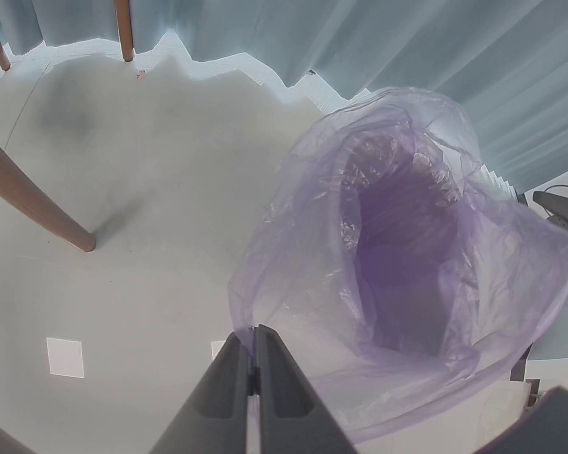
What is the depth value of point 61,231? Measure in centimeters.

16.9 centimeters

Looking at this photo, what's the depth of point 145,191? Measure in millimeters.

302 millimeters

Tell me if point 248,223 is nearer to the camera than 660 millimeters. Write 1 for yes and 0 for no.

1

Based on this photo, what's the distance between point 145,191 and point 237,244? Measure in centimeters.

17.2 centimeters

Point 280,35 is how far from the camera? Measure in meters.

0.373 meters

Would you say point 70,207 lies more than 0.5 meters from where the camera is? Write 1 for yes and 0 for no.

0

